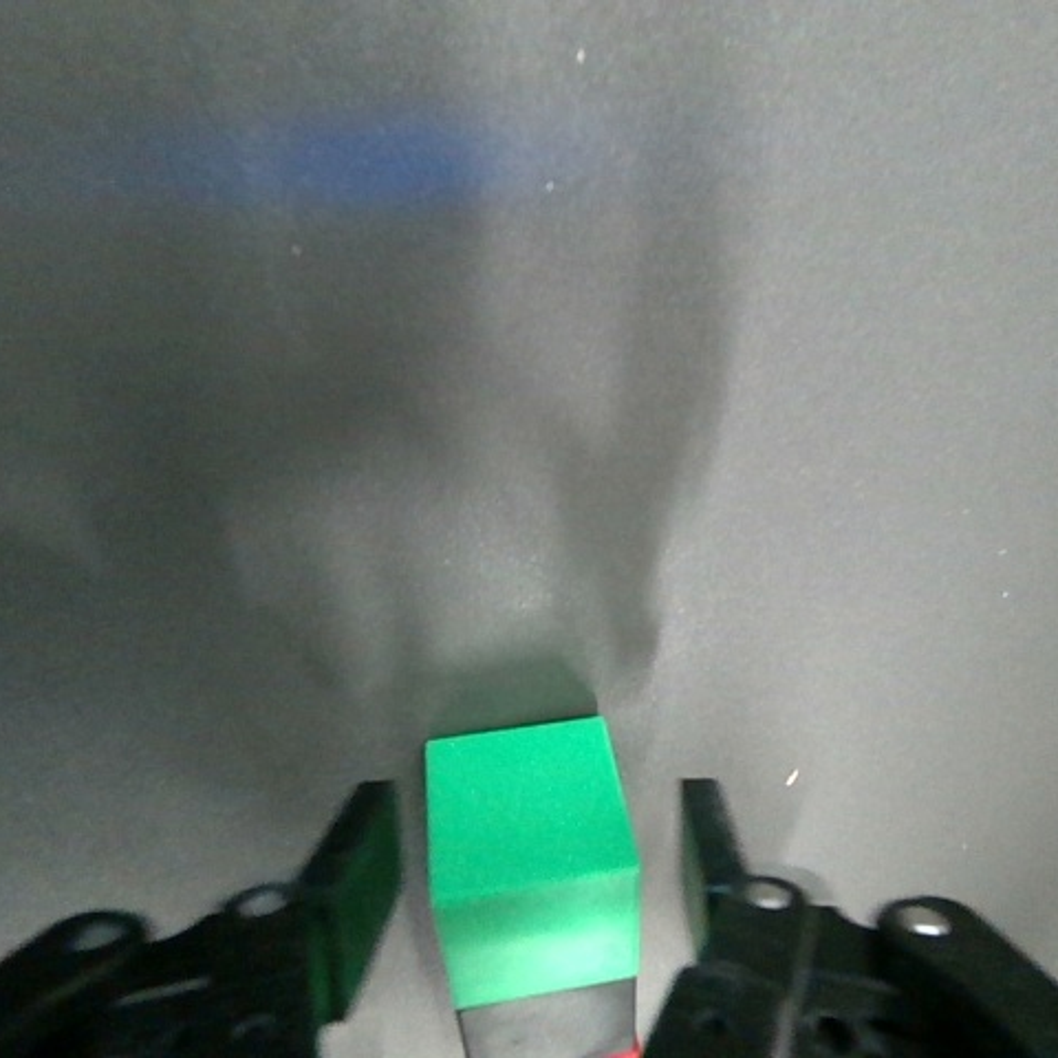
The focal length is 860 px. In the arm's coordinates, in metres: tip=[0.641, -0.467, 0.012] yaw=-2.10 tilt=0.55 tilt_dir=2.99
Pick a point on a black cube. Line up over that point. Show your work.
Black cube: pixel (543, 1028)
Where the gripper would land: (539, 861)
Error right in the image ≈ -0.004 m
Error up in the image ≈ -0.017 m
Image right, in the arm's axes = (cos(yaw), sin(yaw)) = (cos(-2.10), sin(-2.10)) = (-0.505, -0.863)
Image up, in the arm's axes = (-sin(yaw), cos(yaw)) = (0.863, -0.505)
Move = error right · image right + error up · image up = -0.004 · (-0.505, -0.863) + (-0.017) · (0.863, -0.505) = (-0.013, 0.012) m
Target = tip + move = (0.641, -0.467) + (-0.013, 0.012) = (0.628, -0.455) m
Length of the move = √((-0.013)² + 0.012²) = 0.018 m
Lined up before the move (within 0.02 m)? 0.018 < 0.02, so yes
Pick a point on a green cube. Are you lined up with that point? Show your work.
Green cube: pixel (523, 849)
Where the gripper would land: (539, 861)
Error right in the image ≈ -0.003 m
Error up in the image ≈ 0.024 m
Image right, in the arm's axes = (cos(yaw), sin(yaw)) = (cos(-2.10), sin(-2.10)) = (-0.505, -0.863)
Image up, in the arm's axes = (-sin(yaw), cos(yaw)) = (0.863, -0.505)
Move = error right · image right + error up · image up = -0.003 · (-0.505, -0.863) + 0.024 · (0.863, -0.505) = (0.022, -0.010) m
Target = tip + move = (0.641, -0.467) + (0.022, -0.010) = (0.663, -0.477) m
Length of the move = √(0.022² + (-0.010)²) = 0.024 m
Lined up (within 0.02 m)? 0.024 ≥ 0.02, so no
